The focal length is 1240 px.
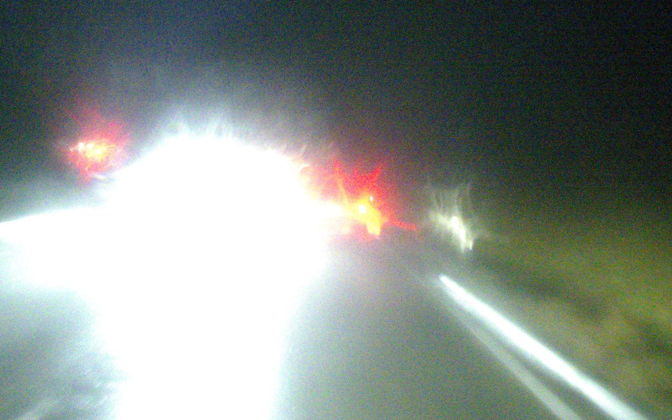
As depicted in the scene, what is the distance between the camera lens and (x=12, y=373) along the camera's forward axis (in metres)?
9.77

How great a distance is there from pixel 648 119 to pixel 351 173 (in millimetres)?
6328

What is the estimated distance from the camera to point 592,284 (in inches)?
608

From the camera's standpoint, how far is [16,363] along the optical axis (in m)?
10.3

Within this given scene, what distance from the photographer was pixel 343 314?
48.6 ft

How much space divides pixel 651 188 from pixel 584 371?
10.9 meters

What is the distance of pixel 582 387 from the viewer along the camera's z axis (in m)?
9.30

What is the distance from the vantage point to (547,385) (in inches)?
371

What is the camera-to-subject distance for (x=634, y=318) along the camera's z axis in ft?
41.6

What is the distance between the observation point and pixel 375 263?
26.6 m

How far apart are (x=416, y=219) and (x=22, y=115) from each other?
21040mm

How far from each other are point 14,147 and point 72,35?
495 centimetres

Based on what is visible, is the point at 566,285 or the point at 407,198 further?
the point at 407,198

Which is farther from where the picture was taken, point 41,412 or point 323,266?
point 323,266

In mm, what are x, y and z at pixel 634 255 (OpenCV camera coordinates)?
(3921, 593, 16244)

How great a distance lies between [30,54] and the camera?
4444 cm

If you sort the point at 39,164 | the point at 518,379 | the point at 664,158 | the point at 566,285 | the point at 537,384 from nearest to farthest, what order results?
the point at 537,384
the point at 518,379
the point at 566,285
the point at 664,158
the point at 39,164

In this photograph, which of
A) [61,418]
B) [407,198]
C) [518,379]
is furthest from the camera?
[407,198]

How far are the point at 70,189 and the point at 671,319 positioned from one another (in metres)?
41.6

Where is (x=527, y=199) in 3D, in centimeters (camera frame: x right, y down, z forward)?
(480, -26, 3091)

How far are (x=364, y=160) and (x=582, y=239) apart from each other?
297 inches

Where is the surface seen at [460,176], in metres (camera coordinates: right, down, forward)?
(2.37, -0.62, 23.50)

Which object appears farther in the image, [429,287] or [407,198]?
[407,198]
